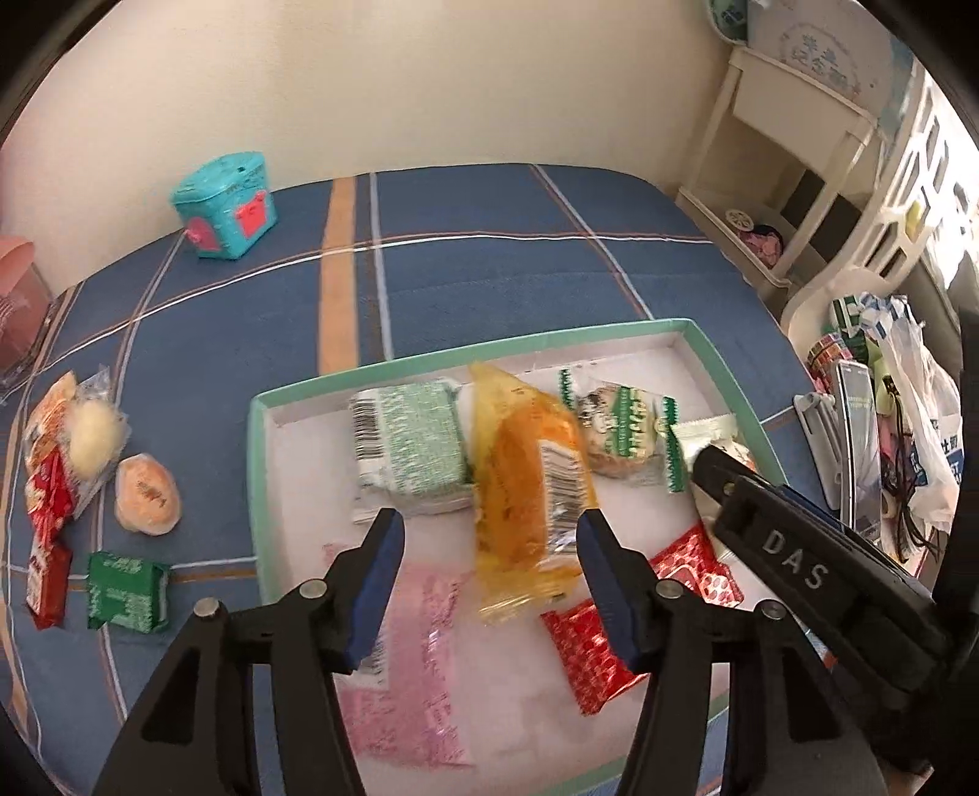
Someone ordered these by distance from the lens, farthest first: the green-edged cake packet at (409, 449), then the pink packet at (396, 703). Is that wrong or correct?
correct
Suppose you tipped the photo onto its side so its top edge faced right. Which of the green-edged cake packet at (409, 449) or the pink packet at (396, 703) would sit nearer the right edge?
the green-edged cake packet
